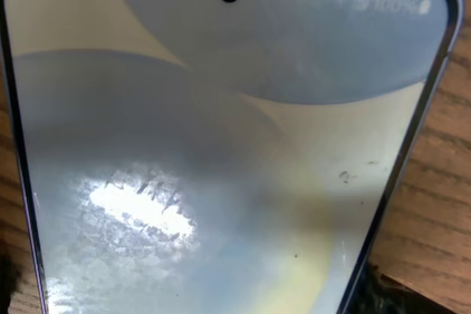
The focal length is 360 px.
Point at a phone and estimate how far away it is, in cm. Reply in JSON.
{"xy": [214, 157], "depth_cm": 7.2}
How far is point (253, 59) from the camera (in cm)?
6.3
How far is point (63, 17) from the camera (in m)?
0.061
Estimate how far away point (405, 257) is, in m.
0.094
